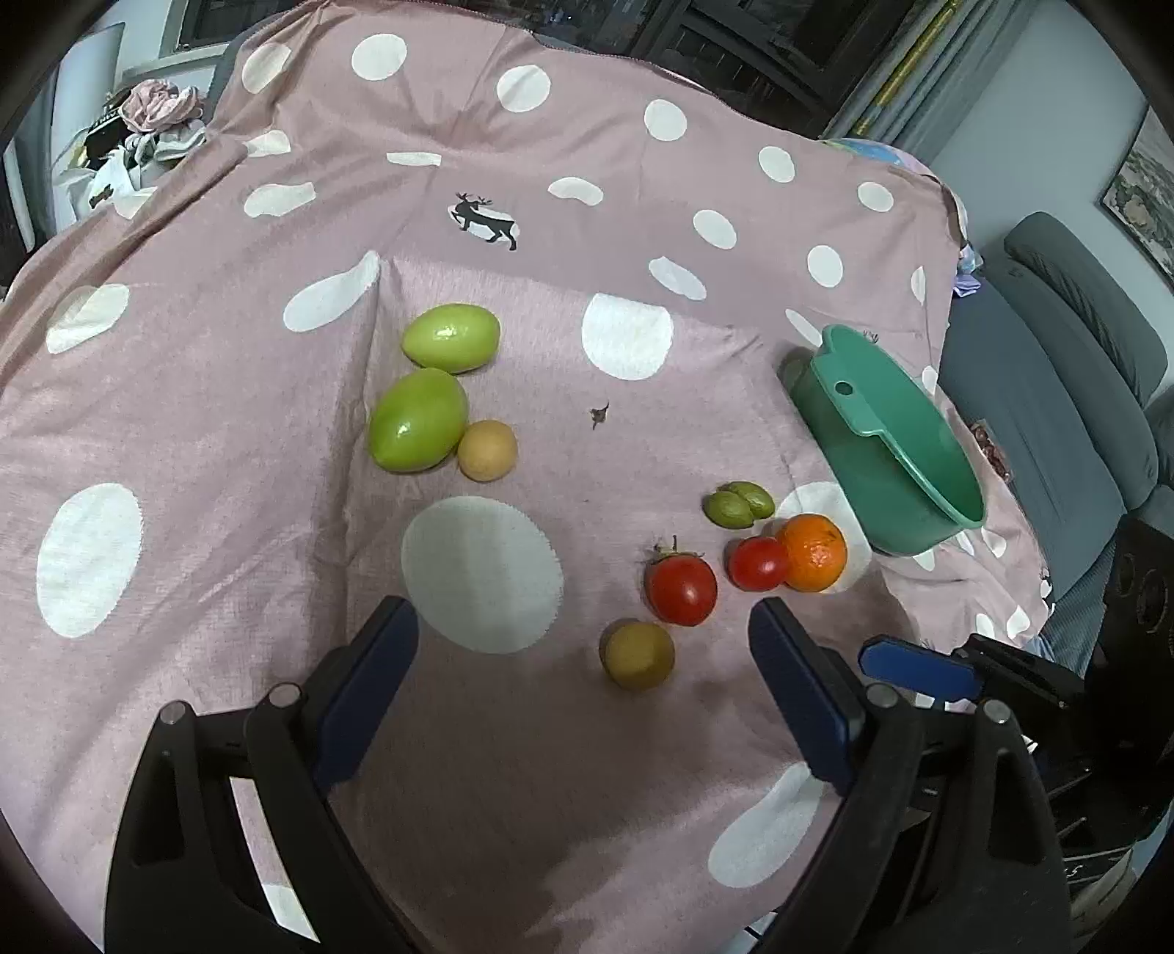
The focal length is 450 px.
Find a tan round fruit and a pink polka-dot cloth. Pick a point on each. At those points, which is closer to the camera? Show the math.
Tan round fruit: at (488, 450), depth ≈ 18.5 cm
Pink polka-dot cloth: at (219, 442), depth ≈ 14.6 cm
Depths: 14.6 < 18.5
Closer: pink polka-dot cloth
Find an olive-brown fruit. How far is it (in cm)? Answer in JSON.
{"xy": [637, 655], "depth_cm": 15.6}
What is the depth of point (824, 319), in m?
0.565
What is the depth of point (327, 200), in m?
0.272
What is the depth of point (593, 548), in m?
0.200
